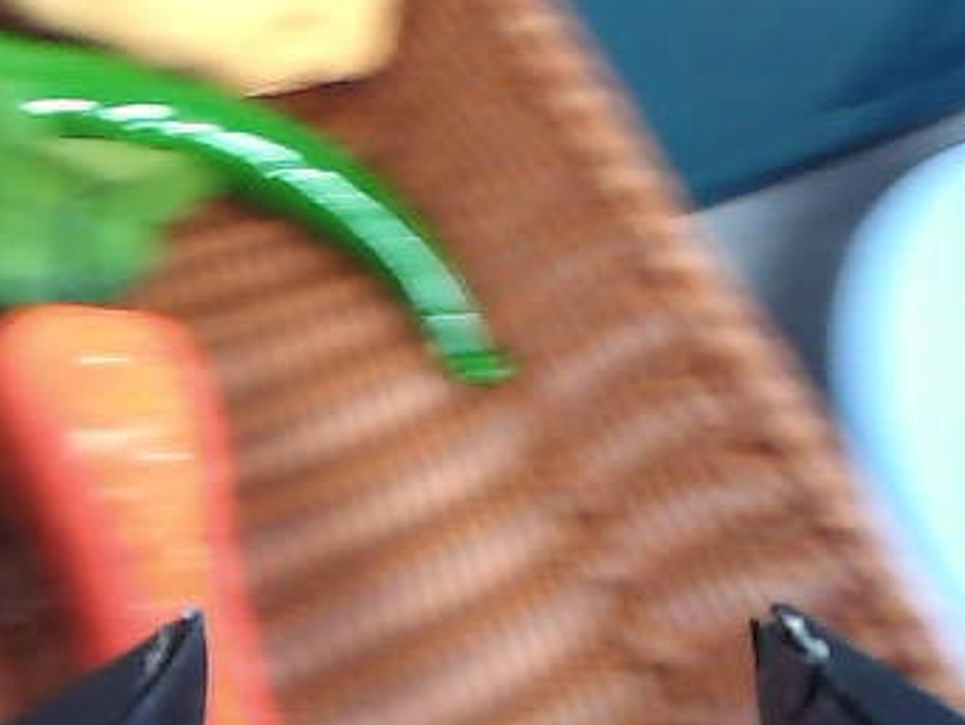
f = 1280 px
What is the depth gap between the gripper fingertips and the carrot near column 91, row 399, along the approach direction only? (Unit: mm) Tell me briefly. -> About 113 mm along the axis.
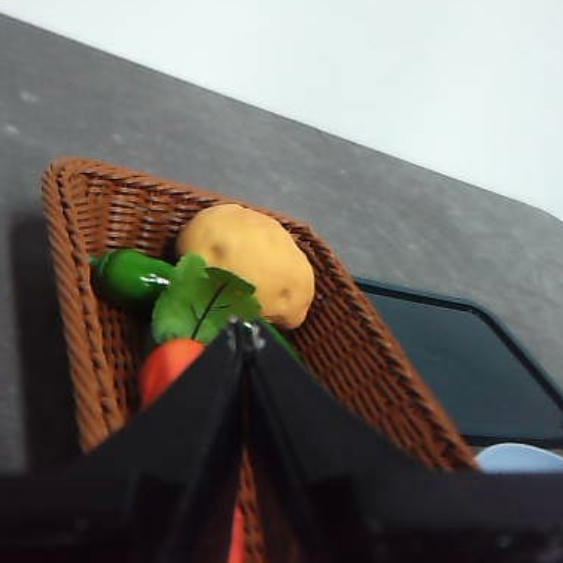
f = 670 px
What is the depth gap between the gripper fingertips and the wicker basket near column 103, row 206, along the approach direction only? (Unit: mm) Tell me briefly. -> About 254 mm along the axis.
